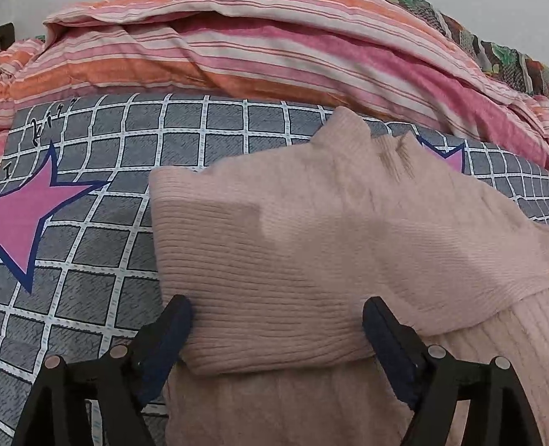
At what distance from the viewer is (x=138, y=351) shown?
0.07m

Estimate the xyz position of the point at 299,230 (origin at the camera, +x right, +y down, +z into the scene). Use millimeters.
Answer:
(15, 4, 154)

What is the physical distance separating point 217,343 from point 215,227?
0.202 feet

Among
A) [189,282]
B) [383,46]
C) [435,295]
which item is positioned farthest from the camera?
[383,46]

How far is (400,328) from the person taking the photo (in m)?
0.08

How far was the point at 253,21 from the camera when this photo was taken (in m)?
0.23

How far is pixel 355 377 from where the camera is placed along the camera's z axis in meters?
0.10

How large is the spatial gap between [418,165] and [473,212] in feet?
0.26

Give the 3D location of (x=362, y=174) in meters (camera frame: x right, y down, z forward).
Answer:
(0.076, -0.043, 0.211)

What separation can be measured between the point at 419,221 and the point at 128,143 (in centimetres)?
27.6

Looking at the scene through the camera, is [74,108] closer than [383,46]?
Yes

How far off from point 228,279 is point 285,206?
0.231 feet

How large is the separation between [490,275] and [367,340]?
14.2cm

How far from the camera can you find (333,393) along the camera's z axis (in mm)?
90

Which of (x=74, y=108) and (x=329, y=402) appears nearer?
(x=329, y=402)

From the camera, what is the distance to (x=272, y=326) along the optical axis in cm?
10.4

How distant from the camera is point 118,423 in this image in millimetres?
39

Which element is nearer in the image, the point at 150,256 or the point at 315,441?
the point at 315,441

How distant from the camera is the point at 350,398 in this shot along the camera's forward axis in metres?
0.09

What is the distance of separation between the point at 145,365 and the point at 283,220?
11.4 centimetres

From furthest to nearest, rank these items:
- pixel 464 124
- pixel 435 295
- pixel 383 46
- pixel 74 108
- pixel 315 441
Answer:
pixel 464 124 > pixel 383 46 > pixel 74 108 > pixel 435 295 > pixel 315 441

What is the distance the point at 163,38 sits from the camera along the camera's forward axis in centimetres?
22.5

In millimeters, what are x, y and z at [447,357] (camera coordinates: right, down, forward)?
(57, 44, 62)
